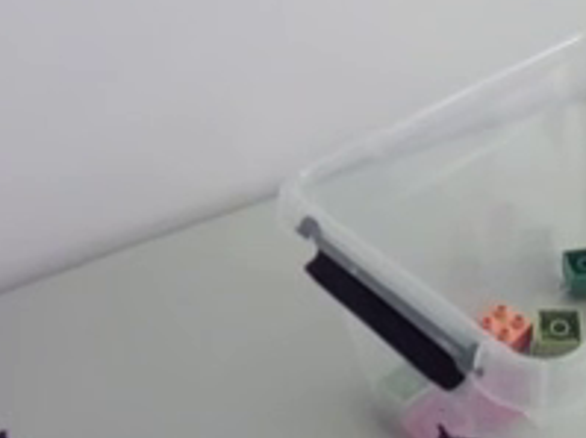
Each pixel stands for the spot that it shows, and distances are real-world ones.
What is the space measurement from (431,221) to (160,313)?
0.857ft

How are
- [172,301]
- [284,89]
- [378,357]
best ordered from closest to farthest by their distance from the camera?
[378,357] → [172,301] → [284,89]

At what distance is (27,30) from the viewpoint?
1.721ft

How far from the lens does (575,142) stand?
0.46m

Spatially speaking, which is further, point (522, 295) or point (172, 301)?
point (172, 301)

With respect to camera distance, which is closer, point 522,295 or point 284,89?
point 522,295

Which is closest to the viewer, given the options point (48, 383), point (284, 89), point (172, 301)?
point (48, 383)

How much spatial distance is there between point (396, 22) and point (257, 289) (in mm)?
289

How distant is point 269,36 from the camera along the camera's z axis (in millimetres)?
595

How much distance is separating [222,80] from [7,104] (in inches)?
7.72

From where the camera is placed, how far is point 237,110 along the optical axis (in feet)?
2.04

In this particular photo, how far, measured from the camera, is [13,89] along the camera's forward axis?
1.788ft

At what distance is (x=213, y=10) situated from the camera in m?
0.57

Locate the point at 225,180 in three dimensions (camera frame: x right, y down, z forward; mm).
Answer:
(-66, -38, 654)

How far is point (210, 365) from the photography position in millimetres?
494

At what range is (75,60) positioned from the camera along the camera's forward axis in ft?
1.81

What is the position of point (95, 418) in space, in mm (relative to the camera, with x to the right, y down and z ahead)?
(-147, 149, 468)

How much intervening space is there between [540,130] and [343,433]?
0.795 feet

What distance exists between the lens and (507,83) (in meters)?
0.41

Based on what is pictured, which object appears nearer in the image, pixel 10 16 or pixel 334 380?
pixel 334 380

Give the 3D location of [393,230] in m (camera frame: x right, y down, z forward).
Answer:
(0.059, 0.006, 0.388)

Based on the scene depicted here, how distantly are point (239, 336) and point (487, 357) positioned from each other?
1.005 feet

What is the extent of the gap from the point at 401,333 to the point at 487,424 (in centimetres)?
17.0
